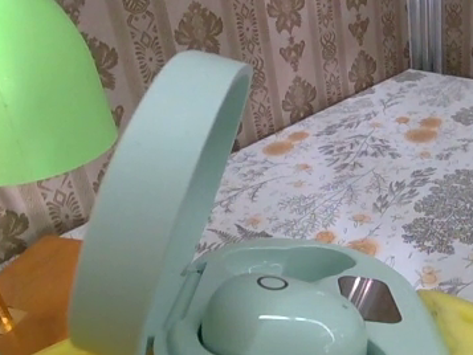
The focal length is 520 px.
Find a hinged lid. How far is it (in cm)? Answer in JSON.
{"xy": [159, 190], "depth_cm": 5.4}
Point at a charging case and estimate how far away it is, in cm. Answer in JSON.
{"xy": [141, 289], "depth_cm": 5.4}
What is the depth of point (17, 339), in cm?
38.4
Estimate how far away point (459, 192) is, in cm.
52.1
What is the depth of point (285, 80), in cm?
73.5
